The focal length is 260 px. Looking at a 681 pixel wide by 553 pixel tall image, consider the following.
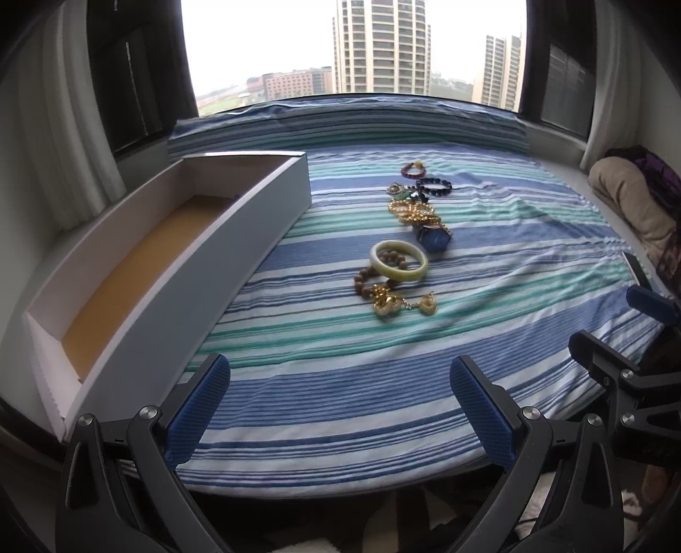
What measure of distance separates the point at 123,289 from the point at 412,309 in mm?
447

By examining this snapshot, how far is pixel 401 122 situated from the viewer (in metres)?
0.648

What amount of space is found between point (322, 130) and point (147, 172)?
1.901 feet

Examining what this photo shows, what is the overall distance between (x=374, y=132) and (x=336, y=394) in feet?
2.267

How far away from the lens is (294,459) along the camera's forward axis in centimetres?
19.0

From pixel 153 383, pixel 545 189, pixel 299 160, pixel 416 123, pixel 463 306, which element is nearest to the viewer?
pixel 153 383

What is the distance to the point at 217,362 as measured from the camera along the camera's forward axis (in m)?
0.100

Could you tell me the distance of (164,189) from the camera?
43.7cm

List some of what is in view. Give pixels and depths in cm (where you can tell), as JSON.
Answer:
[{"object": "long white box", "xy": [178, 272], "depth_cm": 21.8}, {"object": "smooth pale bangle", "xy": [398, 261]}, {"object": "striped bedspread", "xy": [383, 382], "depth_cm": 23.9}]

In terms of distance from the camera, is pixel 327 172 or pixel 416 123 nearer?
pixel 327 172

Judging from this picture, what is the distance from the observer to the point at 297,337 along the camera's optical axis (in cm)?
27.8

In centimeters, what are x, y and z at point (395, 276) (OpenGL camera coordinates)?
(6.9, 0.7, -31.0)

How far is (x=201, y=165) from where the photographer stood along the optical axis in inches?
17.85

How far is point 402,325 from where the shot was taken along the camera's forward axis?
0.282 meters

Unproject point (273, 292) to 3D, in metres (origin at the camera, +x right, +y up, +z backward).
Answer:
(-0.080, -0.013, -0.321)

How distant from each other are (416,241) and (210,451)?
0.374m

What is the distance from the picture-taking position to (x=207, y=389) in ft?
0.289

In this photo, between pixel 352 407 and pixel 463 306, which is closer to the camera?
pixel 352 407
